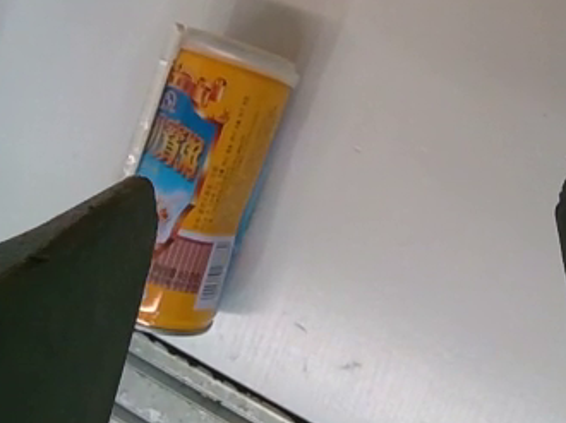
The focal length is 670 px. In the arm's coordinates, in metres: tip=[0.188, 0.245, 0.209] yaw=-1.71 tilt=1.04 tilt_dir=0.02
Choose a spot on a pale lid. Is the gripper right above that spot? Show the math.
Pale lid: pixel (204, 43)
Going straight down, the gripper lands at: (460, 193)
Error right in the picture ≈ -0.114 m
Error up in the picture ≈ 0.073 m
Picture right, in the arm's axes = (cos(yaw), sin(yaw)) = (cos(-1.71), sin(-1.71)) = (-0.139, -0.990)
Picture up, in the arm's axes = (-sin(yaw), cos(yaw)) = (0.990, -0.139)
Move = error right × picture right + error up × picture up = -0.114 × (-0.139, -0.990) + 0.073 × (0.990, -0.139) = (0.088, 0.103) m
New position = tip + move = (0.188, 0.245) + (0.088, 0.103) = (0.276, 0.348) m
Length of the move = √(0.088² + 0.103²) = 0.135 m
Lined up (within 0.02 m)? 0.135 ≥ 0.02, so no
